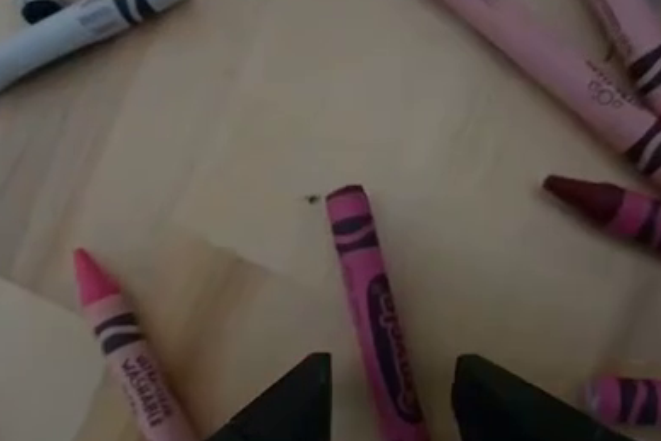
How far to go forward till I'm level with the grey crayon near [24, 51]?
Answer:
31 mm.
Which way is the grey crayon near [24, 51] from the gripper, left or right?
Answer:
Left, as far as I can tell.
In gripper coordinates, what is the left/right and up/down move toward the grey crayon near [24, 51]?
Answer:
It's 80 mm left and 63 mm up in the gripper's frame.
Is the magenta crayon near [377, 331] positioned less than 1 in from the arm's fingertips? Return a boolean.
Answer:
True
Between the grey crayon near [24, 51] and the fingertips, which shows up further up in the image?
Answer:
The grey crayon near [24, 51] is further up in the image.
